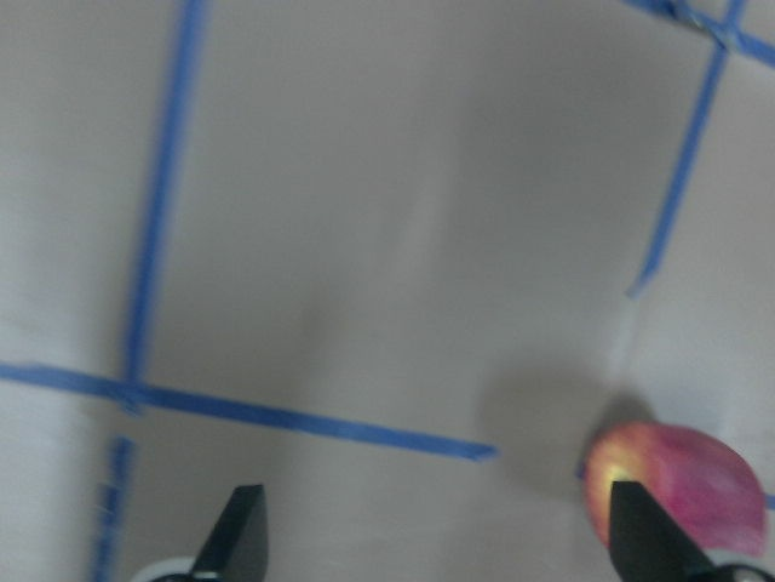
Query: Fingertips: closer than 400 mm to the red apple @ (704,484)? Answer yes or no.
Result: yes
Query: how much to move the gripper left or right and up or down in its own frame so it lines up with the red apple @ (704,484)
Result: right by 138 mm / down by 47 mm
